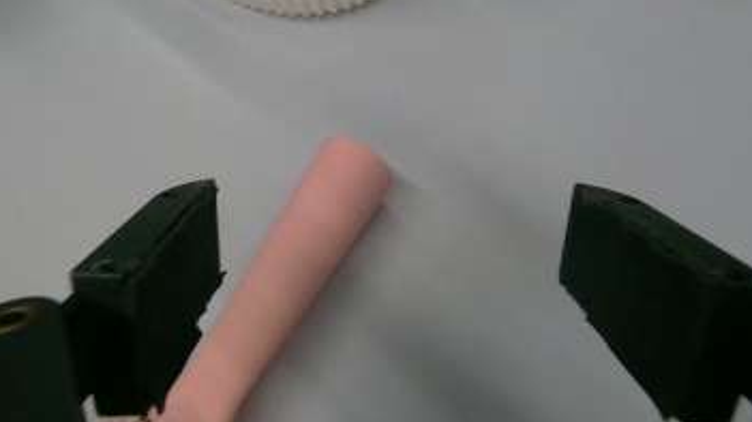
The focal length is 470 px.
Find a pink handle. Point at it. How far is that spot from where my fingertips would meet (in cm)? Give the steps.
Where the fingertips would meet: at (380, 207), depth ~ 11.2 cm
Pink handle: at (305, 260), depth ~ 15.8 cm
Ahead = object depth - fingertip depth = 15.8 - 11.2 = 4.6 cm
Right of the fingertips ~ -2.2 cm
Down from the fingertips ~ 2.1 cm
Straight-line distance = sqrt(ahead**2 + right**2 + down**2) = sqrt(4.6**2 + (-2.2)**2 + 2.1**2) = 5.5 cm
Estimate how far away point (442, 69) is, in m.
0.22
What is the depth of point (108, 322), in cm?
6.5
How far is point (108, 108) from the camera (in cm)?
22.2
